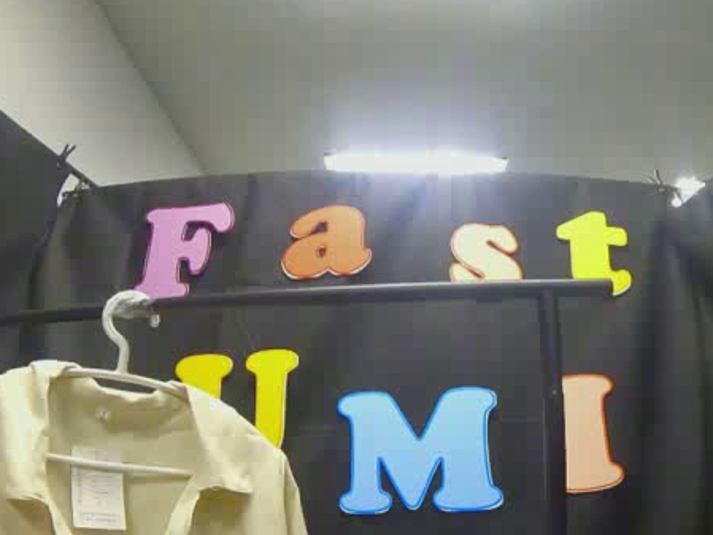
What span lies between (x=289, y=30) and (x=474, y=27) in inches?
34.13

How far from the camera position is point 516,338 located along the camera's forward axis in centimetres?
110.0

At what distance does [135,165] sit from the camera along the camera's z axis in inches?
100.41

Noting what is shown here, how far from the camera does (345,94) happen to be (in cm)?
264.3

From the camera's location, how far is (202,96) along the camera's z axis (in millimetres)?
2667

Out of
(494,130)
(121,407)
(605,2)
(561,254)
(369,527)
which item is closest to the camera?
(121,407)

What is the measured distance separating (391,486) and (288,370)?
1.227ft

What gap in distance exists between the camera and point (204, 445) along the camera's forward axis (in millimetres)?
445

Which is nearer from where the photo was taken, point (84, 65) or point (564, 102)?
point (84, 65)

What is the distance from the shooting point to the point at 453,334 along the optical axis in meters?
1.13

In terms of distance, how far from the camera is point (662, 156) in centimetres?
269.4

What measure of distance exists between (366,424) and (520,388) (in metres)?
0.35

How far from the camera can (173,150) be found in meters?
2.88

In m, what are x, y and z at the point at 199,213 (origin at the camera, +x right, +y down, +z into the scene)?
(-0.443, -0.183, 1.385)

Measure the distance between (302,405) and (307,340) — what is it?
0.570 ft

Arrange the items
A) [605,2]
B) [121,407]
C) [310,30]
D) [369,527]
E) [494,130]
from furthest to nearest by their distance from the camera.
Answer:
[494,130]
[310,30]
[605,2]
[369,527]
[121,407]

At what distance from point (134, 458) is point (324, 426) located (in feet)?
2.15

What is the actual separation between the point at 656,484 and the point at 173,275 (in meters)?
1.29

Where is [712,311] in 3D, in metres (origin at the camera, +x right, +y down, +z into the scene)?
(0.810, 0.084, 0.961)

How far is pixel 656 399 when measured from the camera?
3.090ft

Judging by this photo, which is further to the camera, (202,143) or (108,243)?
(202,143)

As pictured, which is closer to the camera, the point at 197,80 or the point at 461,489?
the point at 461,489

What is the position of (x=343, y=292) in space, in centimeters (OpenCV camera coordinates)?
(-1.1, 2.4, 42.4)
